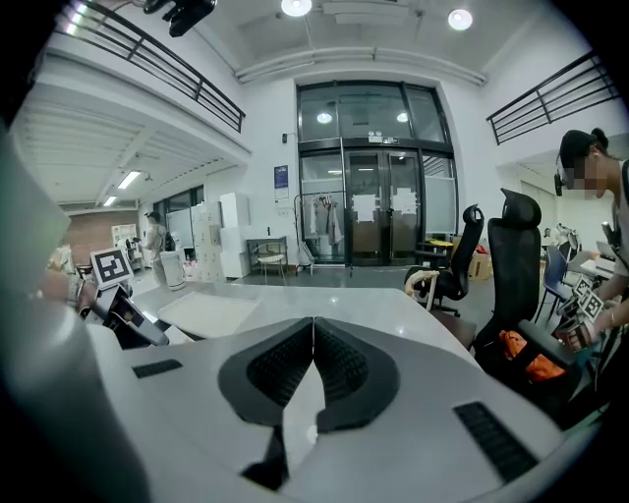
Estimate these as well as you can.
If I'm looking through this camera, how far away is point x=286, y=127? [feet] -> 8.2 ft.
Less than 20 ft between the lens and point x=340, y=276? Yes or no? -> Yes.
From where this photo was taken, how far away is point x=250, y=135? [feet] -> 8.5 ft.
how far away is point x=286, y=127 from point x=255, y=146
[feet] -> 2.5 ft.
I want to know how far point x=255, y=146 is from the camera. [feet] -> 8.6 ft.
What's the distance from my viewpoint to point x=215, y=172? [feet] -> 9.3 ft.
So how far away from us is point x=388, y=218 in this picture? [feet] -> 9.1 ft.
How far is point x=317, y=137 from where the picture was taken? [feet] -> 9.0 ft.
